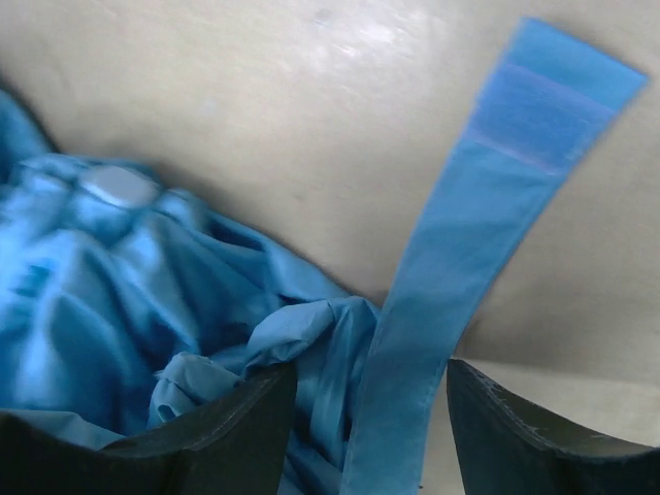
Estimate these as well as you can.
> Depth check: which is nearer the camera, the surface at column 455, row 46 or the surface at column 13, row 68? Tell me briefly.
the surface at column 455, row 46
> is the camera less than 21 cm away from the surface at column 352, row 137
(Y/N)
Y.
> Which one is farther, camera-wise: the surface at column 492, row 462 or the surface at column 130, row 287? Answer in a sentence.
The surface at column 130, row 287 is more distant.
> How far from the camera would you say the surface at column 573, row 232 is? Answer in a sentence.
I'd estimate 11.7 cm.
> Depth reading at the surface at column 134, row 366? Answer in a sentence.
Its depth is about 15.6 cm.
